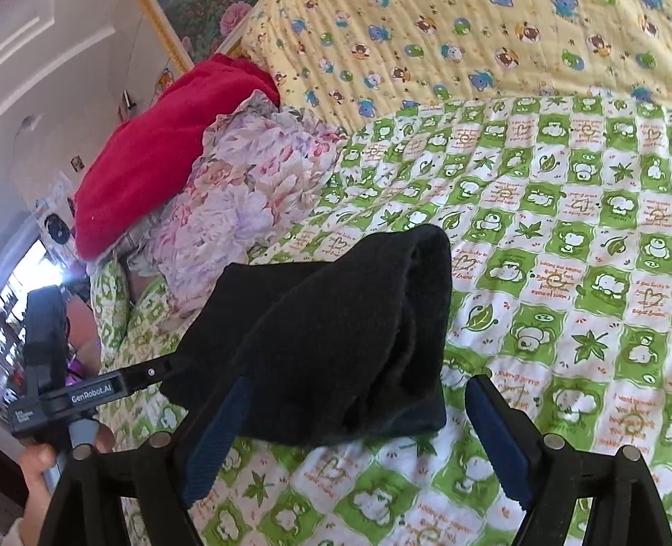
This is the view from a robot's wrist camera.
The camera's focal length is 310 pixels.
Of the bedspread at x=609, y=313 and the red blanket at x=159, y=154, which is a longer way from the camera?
red blanket
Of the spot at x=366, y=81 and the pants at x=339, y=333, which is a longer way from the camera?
spot at x=366, y=81
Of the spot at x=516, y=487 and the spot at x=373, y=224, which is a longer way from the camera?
spot at x=373, y=224
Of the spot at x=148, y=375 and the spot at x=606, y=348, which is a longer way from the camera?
spot at x=148, y=375
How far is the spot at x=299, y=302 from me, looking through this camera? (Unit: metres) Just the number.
0.18
